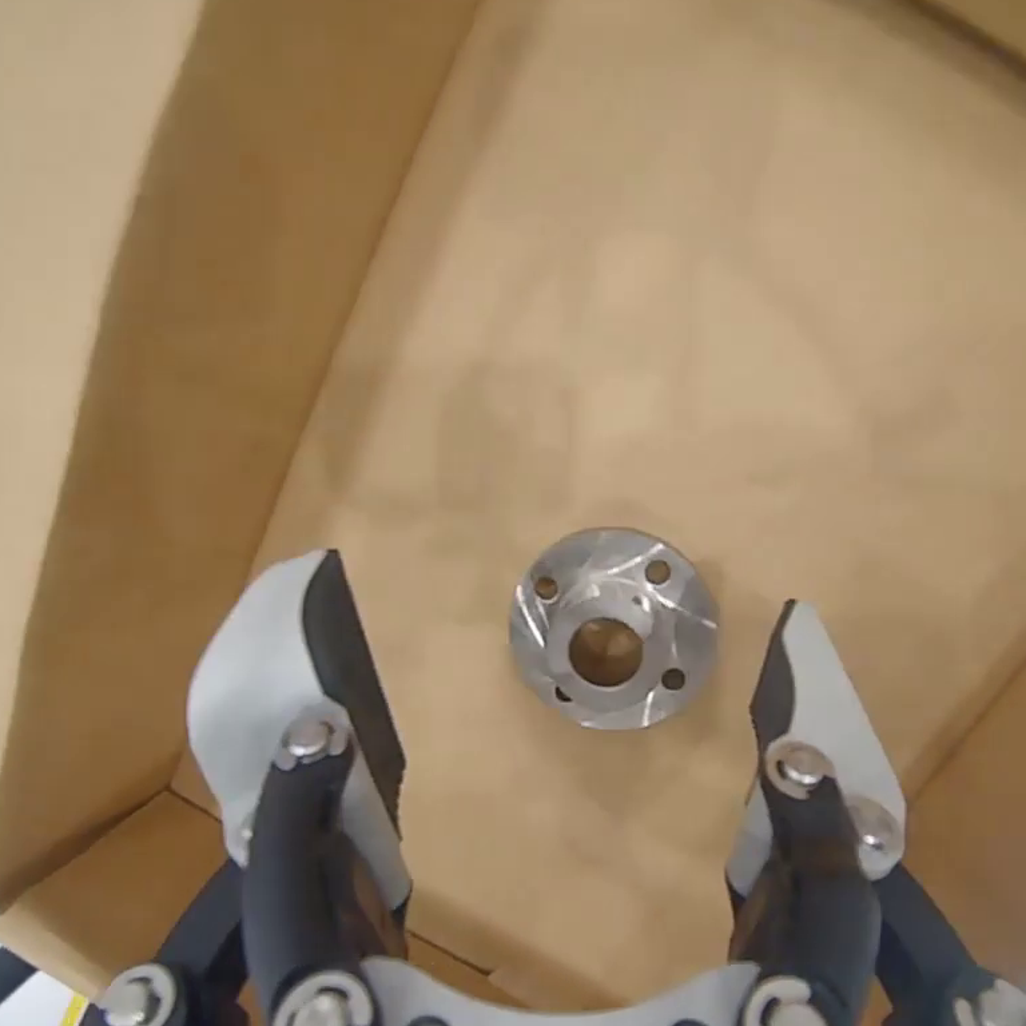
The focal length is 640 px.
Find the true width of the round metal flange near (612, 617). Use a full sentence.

To fit around the round metal flange near (612, 617), the fingers should spread 0.06 meters.

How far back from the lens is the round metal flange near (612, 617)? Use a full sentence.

The camera sees the round metal flange near (612, 617) at a depth of 0.17 meters.

